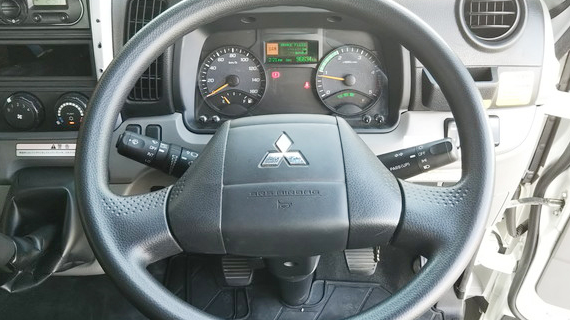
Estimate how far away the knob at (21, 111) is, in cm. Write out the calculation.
Opposite edges: (3, 112), (43, 111)
Physical size: about 5.1 cm
Size in pixels = sqrt((43 - 3)^2 + (112 - 111)^2) = 40 px
Focal length: about 550 px
Depth = focal length * physical size / size in pixels = 550 * 5.1 / 40 = 70.1 cm
